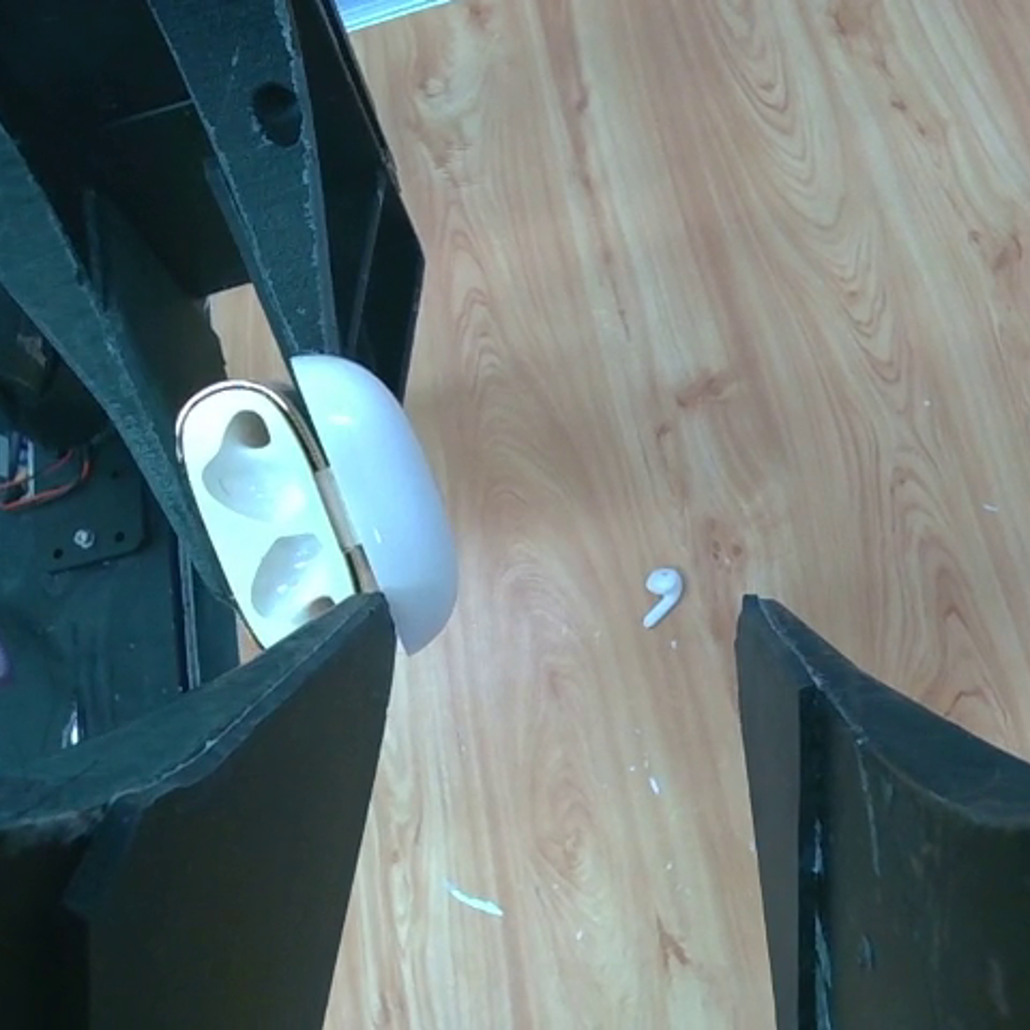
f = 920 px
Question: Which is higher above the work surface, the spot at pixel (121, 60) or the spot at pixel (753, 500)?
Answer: It's the spot at pixel (121, 60).

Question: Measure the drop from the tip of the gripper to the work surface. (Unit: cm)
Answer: The drop is 32.9 cm.

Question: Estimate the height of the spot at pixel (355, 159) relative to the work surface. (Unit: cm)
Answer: It's 32.8 cm up.

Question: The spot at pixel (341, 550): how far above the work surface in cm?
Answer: Its height is 32.9 cm.

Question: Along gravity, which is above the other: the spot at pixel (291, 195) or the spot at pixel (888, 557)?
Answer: The spot at pixel (291, 195) is higher.

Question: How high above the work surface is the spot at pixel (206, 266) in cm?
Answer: It's 31.2 cm up.

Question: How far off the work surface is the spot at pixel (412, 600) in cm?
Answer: It's 32.3 cm up.

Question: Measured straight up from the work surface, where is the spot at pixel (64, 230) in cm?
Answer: Its height is 36.0 cm.

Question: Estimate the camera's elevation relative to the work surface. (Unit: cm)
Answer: The camera is at 47.4 cm.

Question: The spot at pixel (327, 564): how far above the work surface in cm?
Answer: Its height is 32.8 cm.

